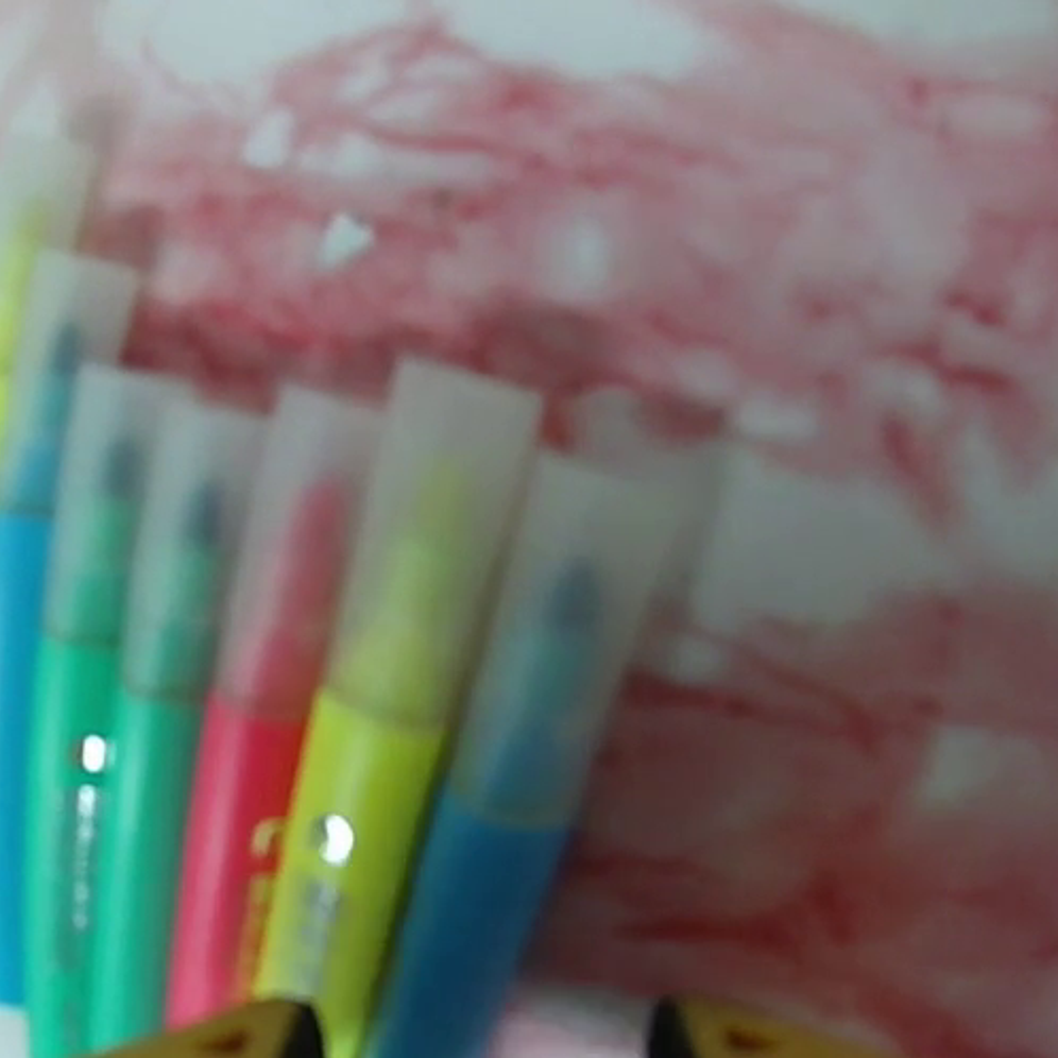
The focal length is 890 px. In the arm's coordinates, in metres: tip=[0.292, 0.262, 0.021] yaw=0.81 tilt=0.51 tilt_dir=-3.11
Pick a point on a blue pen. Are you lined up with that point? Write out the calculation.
Blue pen: at (466, 935)
Going straight down, the gripper lands at: (556, 991)
Offset right in the picture ~ -0.007 m
Offset up in the picture ~ 0.013 m
Picture right, in the arm's axes = (cos(yaw), sin(yaw)) = (cos(0.81), sin(0.81)) = (0.689, 0.724)
Picture up, in the arm's axes = (-sin(yaw), cos(yaw)) = (-0.724, 0.689)
Move = offset right * picture right + offset up * picture up = -0.007 * (0.689, 0.724) + 0.013 * (-0.724, 0.689) = (-0.014, 0.004) m
New position = tip + move = (0.292, 0.262) + (-0.014, 0.004) = (0.278, 0.266) m
Length of the move = sqrt((-0.014)**2 + 0.004**2) = 0.015 m
Lined up (within 0.02 m)? 0.015 < 0.02, so yes
